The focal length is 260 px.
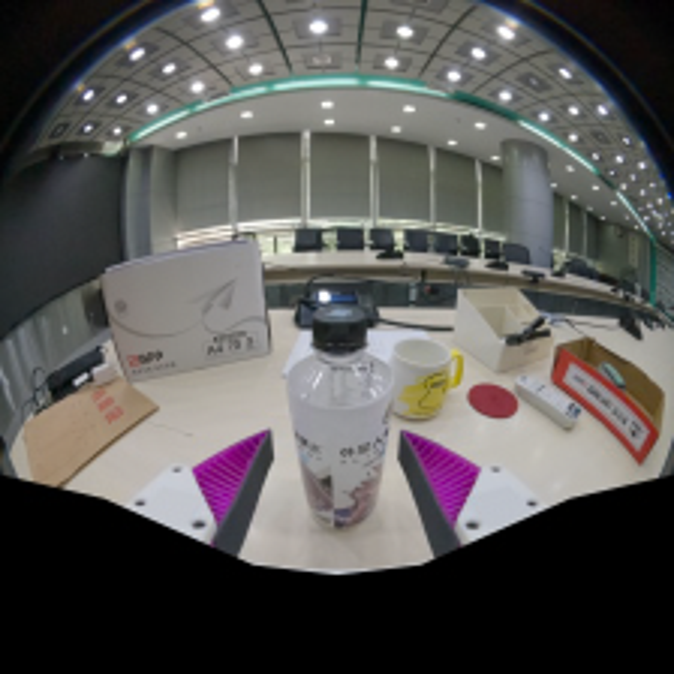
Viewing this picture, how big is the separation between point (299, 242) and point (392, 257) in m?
2.926

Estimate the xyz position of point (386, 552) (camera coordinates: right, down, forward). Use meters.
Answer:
(0.041, 0.186, 0.163)

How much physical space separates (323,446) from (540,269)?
3.204 metres

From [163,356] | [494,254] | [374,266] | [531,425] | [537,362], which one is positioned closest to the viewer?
[531,425]

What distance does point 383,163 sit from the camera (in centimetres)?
446.6

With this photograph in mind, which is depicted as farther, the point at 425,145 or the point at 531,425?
the point at 425,145

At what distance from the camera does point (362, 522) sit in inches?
7.73

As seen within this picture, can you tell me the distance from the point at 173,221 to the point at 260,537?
5.511 m

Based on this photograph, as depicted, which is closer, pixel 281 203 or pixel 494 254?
pixel 281 203

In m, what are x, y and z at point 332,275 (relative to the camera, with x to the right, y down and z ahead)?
(-0.041, -0.402, 1.726)

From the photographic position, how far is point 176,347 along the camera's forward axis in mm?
413

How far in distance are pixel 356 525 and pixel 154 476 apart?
0.234m

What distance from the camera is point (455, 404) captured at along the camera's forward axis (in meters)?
0.354

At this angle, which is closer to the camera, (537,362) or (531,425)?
(531,425)

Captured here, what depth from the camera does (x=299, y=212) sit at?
4.609 metres

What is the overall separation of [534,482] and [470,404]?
168mm

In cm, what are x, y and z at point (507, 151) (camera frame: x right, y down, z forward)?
(300.8, -328.0, 298.8)

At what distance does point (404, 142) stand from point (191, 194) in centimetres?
450.5

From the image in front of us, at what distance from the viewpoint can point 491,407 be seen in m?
0.336

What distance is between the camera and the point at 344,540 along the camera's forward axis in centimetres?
17.8

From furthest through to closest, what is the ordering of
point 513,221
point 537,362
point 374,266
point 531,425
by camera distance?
point 513,221
point 374,266
point 537,362
point 531,425

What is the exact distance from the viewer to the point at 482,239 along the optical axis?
5340 mm

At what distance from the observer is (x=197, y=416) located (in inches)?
12.93
